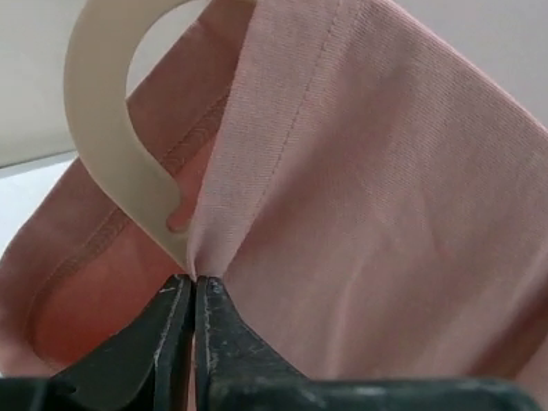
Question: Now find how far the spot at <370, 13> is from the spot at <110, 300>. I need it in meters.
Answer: 0.110 meters

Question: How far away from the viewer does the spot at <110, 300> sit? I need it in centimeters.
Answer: 16.4 centimeters

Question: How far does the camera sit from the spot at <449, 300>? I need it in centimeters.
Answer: 17.5 centimeters

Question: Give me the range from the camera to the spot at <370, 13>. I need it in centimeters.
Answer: 13.7 centimeters

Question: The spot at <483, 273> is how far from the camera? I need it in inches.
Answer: 6.8 inches

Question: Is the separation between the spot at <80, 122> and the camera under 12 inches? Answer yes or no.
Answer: Yes

